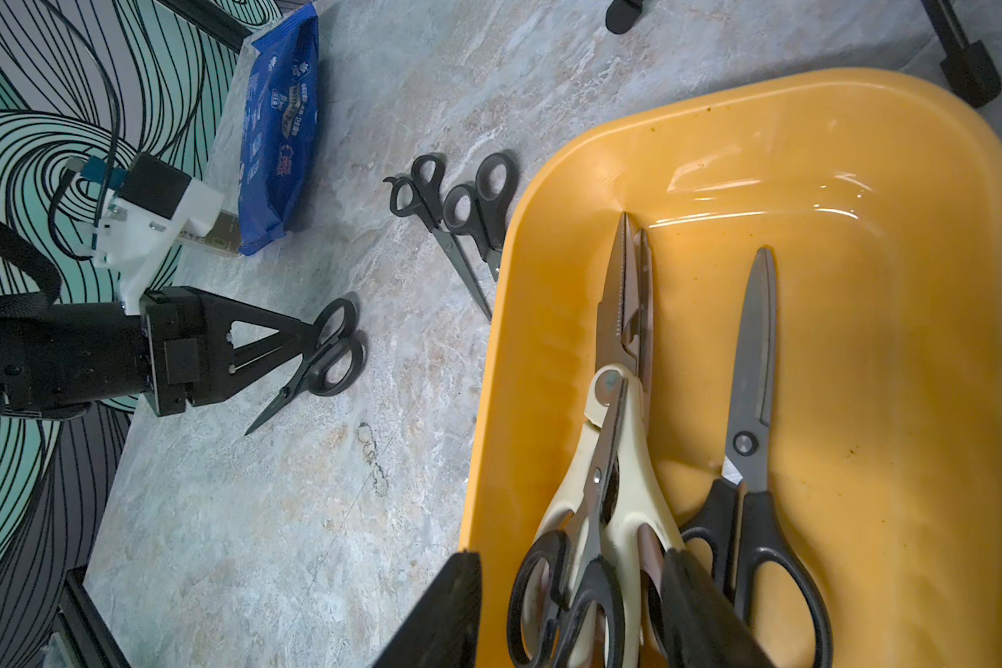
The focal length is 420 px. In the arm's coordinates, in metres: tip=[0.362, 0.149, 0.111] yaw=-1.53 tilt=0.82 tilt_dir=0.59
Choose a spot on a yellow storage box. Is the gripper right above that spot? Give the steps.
Yellow storage box: pixel (912, 356)
Going straight down, the gripper lands at: (659, 518)
Error right in the picture: about 0.087 m
Error up in the picture: about 0.055 m
Picture right, in the arm's axes = (cos(yaw), sin(yaw)) = (cos(-1.53), sin(-1.53)) = (0.041, -0.999)
Picture up, in the arm's axes = (-sin(yaw), cos(yaw)) = (0.999, 0.041)
Move = error right * picture right + error up * picture up = 0.087 * (0.041, -0.999) + 0.055 * (0.999, 0.041) = (0.059, -0.085) m
Goal = tip + move = (0.362, 0.149) + (0.059, -0.085) = (0.421, 0.064) m
Length of the move = sqrt(0.059^2 + (-0.085)^2) = 0.103 m
Lined up (within 0.02 m)? 0.103 >= 0.02, so no
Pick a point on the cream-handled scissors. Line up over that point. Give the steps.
Cream-handled scissors: pixel (627, 483)
Going straight down, the gripper lands at: (659, 518)
Error right in the picture: about -0.013 m
Error up in the picture: about 0.012 m
Picture right, in the arm's axes = (cos(yaw), sin(yaw)) = (cos(-1.53), sin(-1.53)) = (0.041, -0.999)
Picture up, in the arm's axes = (-sin(yaw), cos(yaw)) = (0.999, 0.041)
Move = error right * picture right + error up * picture up = -0.013 * (0.041, -0.999) + 0.012 * (0.999, 0.041) = (0.011, 0.013) m
Goal = tip + move = (0.362, 0.149) + (0.011, 0.013) = (0.373, 0.162) m
Length of the move = sqrt(0.011^2 + 0.013^2) = 0.017 m
Lined up before moving (within 0.02 m)? 0.017 < 0.02, so yes
